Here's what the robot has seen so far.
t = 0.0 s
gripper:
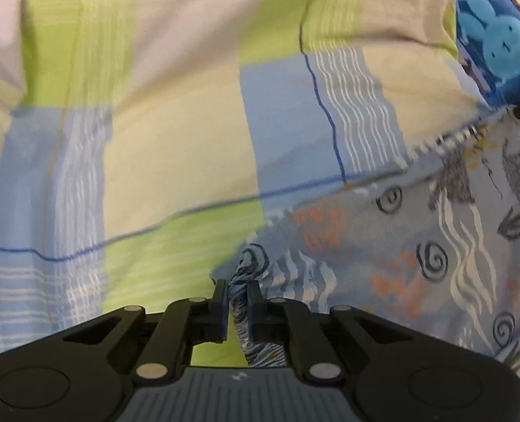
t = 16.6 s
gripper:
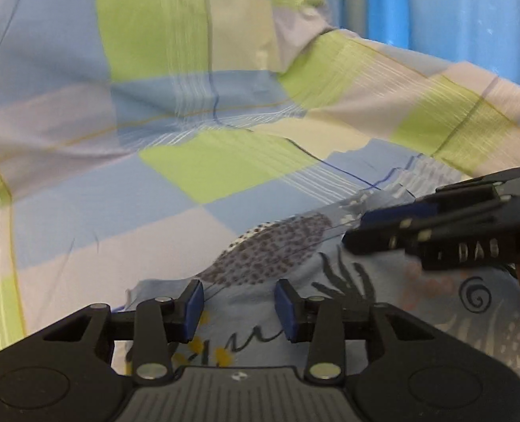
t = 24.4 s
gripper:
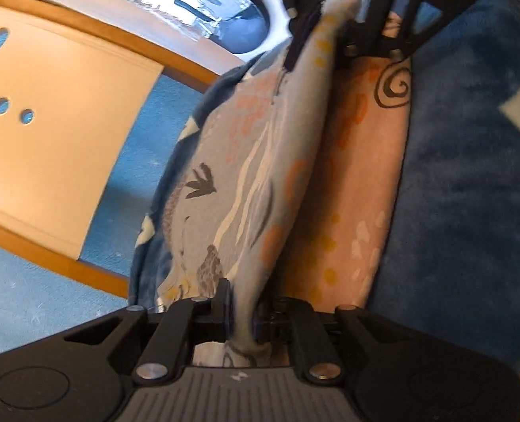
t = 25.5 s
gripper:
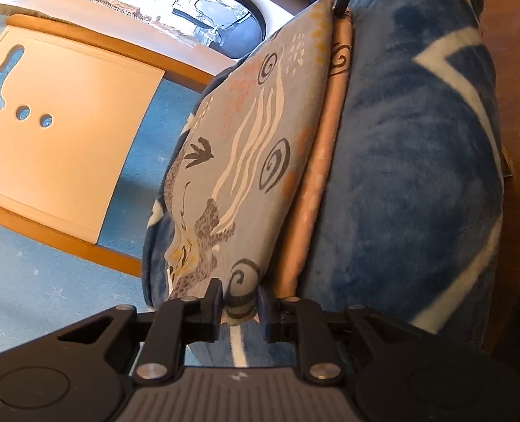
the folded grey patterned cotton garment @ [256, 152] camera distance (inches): 8
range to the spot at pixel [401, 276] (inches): 4
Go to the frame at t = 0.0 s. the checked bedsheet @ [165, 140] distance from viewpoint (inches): 10
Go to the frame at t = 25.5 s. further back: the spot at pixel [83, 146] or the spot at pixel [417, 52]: spot at pixel [83, 146]
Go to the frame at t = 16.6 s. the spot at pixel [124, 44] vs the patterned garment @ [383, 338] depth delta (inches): 9
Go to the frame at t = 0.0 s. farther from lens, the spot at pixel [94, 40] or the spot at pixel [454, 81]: spot at pixel [454, 81]
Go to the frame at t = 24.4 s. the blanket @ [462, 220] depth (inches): 4
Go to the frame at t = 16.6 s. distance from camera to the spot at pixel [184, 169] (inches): 12
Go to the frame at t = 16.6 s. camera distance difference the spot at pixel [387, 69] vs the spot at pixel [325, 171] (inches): 5
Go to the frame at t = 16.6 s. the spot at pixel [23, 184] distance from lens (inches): 10
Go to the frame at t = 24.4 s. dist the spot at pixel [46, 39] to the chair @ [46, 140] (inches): 7
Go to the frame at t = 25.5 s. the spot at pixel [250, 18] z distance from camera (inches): 45
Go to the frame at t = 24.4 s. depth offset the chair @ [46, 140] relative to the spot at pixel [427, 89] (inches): 8
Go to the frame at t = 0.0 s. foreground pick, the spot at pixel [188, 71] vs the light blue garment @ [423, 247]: light blue garment @ [423, 247]
